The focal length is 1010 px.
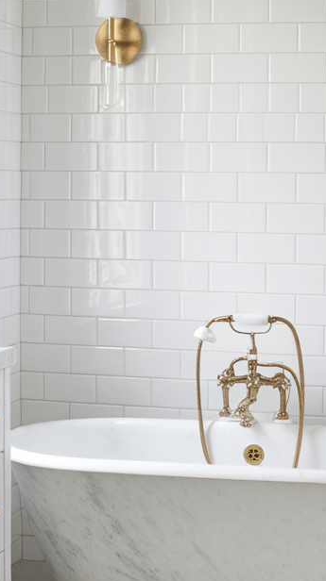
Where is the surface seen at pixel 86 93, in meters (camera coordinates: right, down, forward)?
(-0.31, -0.81, 4.13)

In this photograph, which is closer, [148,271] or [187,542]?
[187,542]

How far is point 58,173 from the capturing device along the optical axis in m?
4.18

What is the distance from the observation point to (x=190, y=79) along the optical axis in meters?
4.04

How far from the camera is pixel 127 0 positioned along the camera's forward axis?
13.3 feet

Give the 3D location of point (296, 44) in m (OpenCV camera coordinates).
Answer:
(0.52, -0.96, 3.94)

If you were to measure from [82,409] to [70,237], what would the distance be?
72cm

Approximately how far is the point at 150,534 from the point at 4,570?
49 cm

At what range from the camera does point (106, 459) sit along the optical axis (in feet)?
11.4

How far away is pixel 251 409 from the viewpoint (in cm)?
399

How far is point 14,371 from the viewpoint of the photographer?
4.23 m

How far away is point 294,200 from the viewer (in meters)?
3.98

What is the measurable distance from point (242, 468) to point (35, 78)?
6.33ft

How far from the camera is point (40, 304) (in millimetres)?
4230

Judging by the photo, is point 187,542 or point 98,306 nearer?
point 187,542

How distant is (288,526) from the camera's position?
124 inches

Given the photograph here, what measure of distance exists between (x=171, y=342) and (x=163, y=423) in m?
0.38

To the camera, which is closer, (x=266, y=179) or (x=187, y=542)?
(x=187, y=542)

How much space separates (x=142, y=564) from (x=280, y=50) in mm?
2017

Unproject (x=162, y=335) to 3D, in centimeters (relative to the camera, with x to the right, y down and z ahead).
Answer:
(0, 18, 412)

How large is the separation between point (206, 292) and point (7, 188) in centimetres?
91
